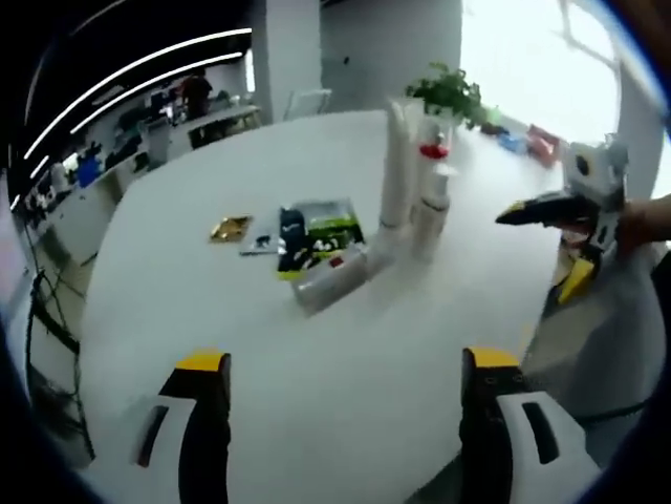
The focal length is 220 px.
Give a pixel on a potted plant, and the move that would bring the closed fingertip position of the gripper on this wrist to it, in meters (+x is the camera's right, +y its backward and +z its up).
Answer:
(451, 93), offset (0.453, -0.536, 0.690)

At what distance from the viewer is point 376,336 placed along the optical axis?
0.682 feet

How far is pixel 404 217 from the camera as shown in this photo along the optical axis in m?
0.273

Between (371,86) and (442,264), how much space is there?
318.9 cm

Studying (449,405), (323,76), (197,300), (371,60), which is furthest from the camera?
(323,76)

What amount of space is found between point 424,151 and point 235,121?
337.9 cm

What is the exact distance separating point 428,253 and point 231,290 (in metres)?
0.252

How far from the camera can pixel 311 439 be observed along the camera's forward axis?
0.446 feet

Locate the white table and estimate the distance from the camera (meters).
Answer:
[209, 315], 0.223 meters

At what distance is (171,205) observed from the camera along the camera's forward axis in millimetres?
420

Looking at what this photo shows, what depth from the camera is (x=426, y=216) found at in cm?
23.3

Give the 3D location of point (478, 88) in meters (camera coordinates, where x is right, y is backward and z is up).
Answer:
(0.662, -0.701, 0.779)

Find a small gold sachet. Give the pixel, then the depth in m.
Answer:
(231, 228), 0.337 m

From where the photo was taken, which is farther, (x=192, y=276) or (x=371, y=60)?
(x=371, y=60)

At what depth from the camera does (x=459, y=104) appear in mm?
668

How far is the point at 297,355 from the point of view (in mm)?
195

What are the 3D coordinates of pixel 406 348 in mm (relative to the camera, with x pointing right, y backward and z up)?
(64, -197, -94)

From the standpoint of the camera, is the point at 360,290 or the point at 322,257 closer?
the point at 360,290

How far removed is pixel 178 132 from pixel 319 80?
6.291 ft

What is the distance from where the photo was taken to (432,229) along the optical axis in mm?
239

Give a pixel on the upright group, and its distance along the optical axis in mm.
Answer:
(414, 172), 241 mm
